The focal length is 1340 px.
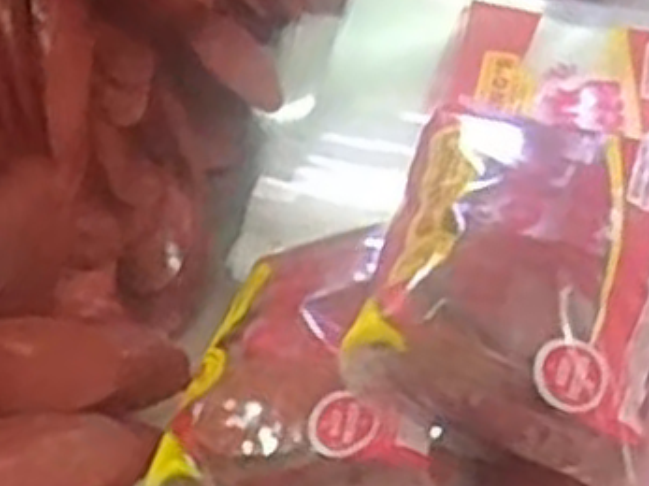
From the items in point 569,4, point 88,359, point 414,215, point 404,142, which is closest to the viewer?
point 414,215

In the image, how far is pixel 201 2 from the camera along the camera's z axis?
0.55 m

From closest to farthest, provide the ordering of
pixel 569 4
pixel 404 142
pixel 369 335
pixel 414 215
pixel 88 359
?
pixel 369 335
pixel 414 215
pixel 88 359
pixel 404 142
pixel 569 4

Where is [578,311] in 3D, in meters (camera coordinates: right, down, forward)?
(0.074, 0.020, 0.388)

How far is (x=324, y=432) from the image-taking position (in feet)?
1.31

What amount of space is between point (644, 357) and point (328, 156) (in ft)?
0.65

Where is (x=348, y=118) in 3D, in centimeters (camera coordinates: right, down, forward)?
(1.1, -5.3, 57.4)

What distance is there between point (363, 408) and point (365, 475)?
0.063ft

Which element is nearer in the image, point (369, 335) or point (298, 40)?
point (369, 335)

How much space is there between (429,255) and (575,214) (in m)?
0.05

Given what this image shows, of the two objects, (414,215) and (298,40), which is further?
(298,40)

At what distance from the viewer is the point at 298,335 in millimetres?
426

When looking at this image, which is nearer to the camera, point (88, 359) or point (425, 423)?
point (425, 423)

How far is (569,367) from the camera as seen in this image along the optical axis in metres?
0.38

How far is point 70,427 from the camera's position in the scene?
0.49 metres

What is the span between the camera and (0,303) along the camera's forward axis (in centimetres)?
51.8

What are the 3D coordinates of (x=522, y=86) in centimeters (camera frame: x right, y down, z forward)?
(9.0, -7.1, 59.9)

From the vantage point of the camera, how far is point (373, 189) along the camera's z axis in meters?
0.54

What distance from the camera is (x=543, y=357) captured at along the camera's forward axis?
38.1 centimetres

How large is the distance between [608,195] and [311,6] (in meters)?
0.23

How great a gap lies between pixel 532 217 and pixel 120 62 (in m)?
0.22

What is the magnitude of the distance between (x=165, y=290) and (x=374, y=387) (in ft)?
0.60

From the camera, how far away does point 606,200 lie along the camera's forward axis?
415mm
